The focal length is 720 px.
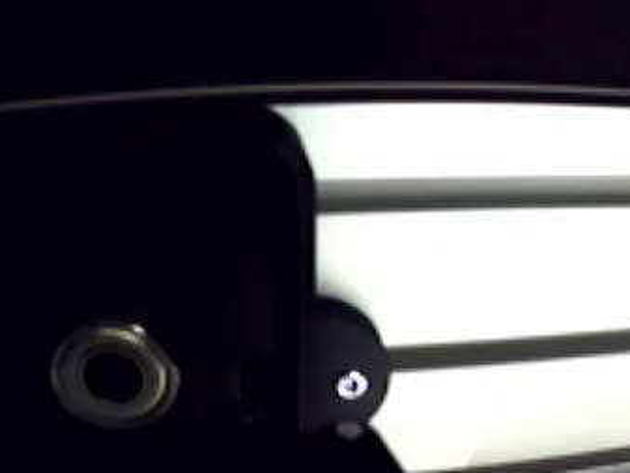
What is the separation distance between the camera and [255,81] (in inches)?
6.60

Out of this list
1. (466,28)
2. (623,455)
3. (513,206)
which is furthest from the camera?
(623,455)

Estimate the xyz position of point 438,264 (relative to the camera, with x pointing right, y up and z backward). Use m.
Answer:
(0.033, -0.007, -0.192)

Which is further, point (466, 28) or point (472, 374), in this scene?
point (472, 374)

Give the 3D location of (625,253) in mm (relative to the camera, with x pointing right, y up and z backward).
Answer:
(92, -4, -198)

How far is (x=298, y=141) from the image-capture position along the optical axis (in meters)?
0.16

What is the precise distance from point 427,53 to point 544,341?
96mm

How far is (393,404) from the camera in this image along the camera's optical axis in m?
0.21

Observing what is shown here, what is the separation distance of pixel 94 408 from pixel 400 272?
0.09m

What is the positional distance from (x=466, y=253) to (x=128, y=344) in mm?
92

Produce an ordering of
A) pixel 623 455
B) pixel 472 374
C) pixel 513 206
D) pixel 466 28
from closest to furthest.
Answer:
1. pixel 466 28
2. pixel 513 206
3. pixel 472 374
4. pixel 623 455

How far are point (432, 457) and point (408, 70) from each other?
0.12m

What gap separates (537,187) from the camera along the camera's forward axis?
18.8cm

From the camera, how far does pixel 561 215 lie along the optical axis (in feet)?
0.62

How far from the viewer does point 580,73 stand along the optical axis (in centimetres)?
17.6

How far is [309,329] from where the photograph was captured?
17.3 centimetres

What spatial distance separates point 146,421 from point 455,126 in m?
0.11

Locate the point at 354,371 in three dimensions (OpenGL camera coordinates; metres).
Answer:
(0.011, -0.036, -0.191)

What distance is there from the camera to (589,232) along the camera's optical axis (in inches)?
7.62

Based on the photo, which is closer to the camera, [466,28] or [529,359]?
[466,28]

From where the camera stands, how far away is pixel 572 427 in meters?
0.22

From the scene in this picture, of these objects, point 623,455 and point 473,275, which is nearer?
point 473,275

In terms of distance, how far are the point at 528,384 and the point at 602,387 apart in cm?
2.9
